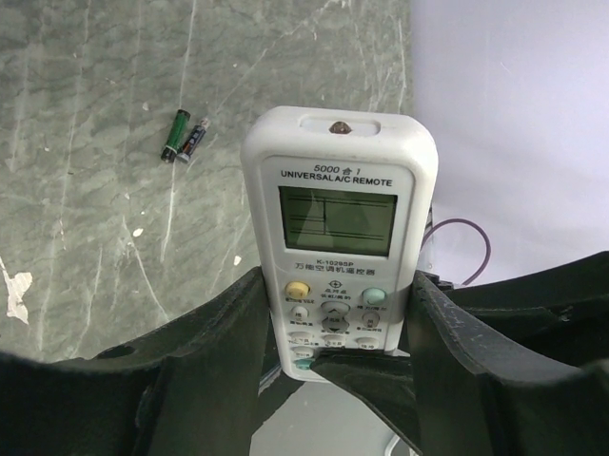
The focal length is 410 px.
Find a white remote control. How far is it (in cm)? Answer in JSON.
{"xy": [340, 165], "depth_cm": 9.7}
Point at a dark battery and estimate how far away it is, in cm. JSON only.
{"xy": [191, 142], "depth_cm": 33.3}
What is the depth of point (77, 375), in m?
0.043
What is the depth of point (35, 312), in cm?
26.1
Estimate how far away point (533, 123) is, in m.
0.665
